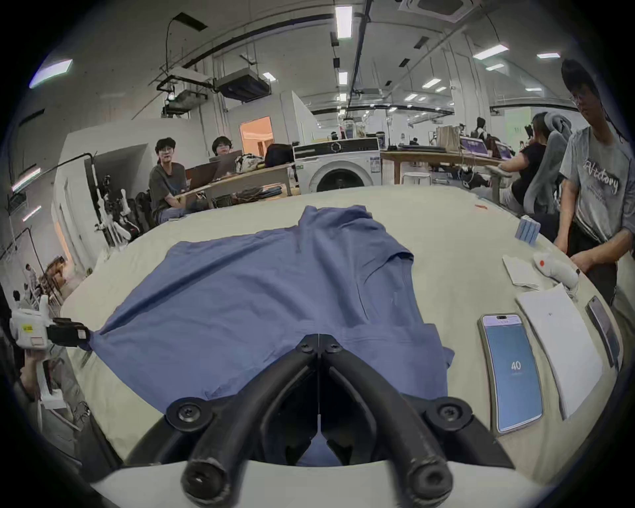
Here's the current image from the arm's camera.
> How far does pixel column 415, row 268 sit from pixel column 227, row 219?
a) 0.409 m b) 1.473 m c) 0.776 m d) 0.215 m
c
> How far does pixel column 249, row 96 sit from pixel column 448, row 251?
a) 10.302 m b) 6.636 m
b
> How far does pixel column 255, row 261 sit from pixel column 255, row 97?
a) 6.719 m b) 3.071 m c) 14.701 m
a
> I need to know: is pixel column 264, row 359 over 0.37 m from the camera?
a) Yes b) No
b
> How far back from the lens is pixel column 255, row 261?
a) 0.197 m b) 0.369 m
b
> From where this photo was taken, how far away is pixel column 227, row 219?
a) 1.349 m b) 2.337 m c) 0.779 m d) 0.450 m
c
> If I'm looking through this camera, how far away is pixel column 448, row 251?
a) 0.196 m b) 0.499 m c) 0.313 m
c
